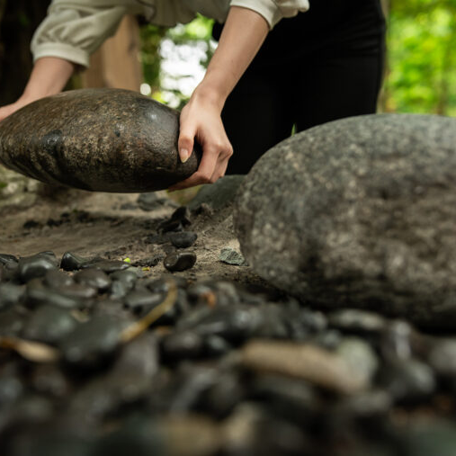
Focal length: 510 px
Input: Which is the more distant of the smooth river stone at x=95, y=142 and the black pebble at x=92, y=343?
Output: the smooth river stone
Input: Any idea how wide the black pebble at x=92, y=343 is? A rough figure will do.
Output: 4 cm
